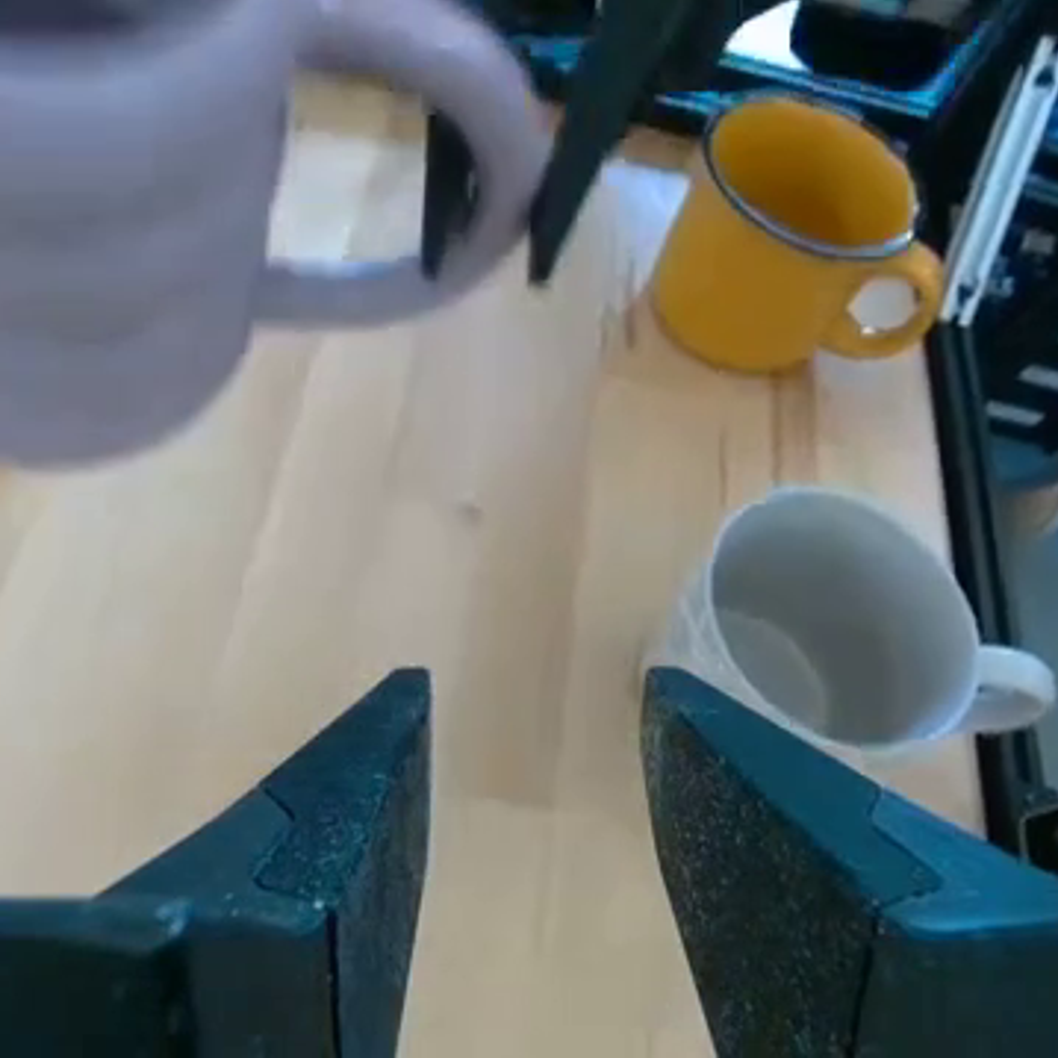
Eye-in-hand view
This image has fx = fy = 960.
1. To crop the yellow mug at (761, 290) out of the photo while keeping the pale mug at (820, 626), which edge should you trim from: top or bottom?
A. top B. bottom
A
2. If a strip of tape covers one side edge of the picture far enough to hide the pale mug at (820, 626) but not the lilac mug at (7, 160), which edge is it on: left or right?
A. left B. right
B
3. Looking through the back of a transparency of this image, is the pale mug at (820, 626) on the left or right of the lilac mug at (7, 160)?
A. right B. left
B
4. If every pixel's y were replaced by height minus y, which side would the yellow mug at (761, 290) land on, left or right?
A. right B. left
A
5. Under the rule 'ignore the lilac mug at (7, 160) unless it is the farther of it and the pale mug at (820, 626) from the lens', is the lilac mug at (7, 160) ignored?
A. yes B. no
A
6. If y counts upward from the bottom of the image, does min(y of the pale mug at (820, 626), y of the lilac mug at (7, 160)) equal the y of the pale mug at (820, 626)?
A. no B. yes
B
